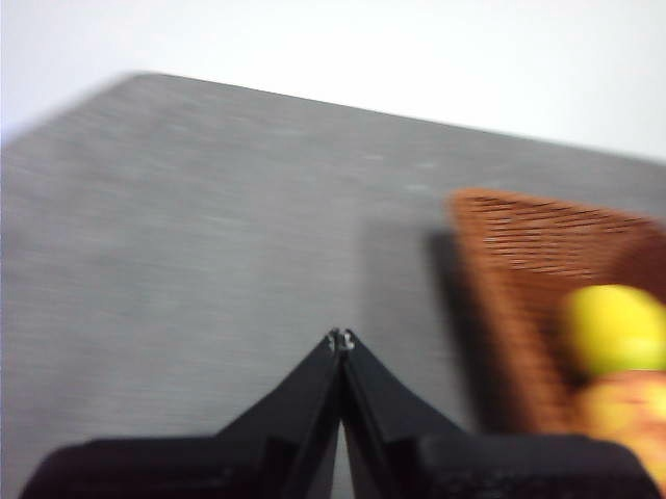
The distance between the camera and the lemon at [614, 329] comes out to 10.6 inches.
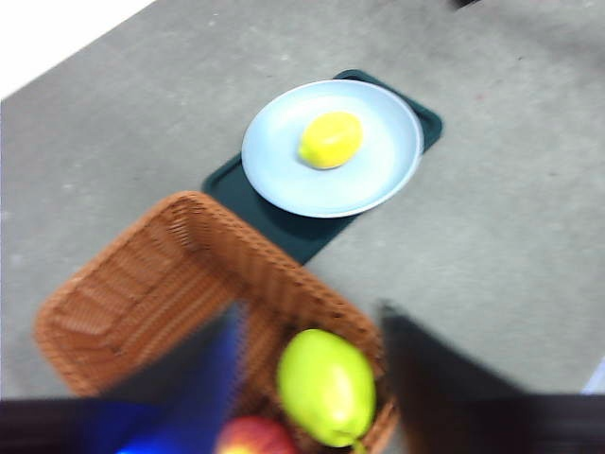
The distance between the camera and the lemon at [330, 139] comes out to 18.2 inches.
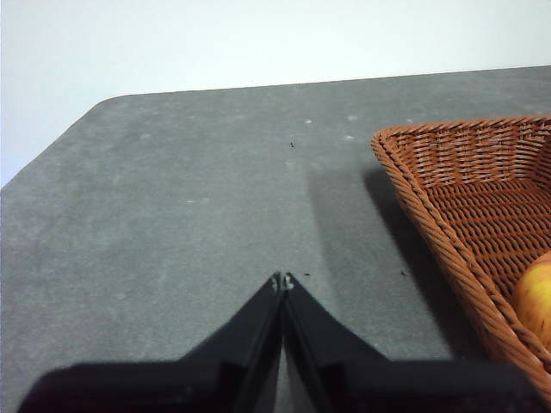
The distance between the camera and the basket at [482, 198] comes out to 14.2 inches.
